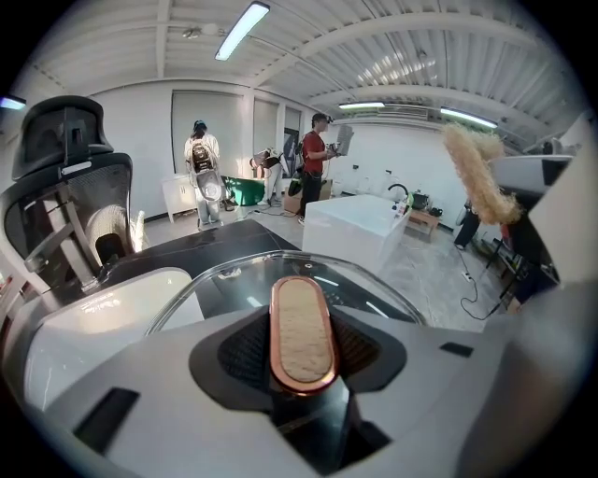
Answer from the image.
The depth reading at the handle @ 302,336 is 0.08 m.
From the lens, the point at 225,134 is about 2.56 m away.
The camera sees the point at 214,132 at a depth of 2.38 m.
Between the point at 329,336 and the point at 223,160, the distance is 3.72 m.
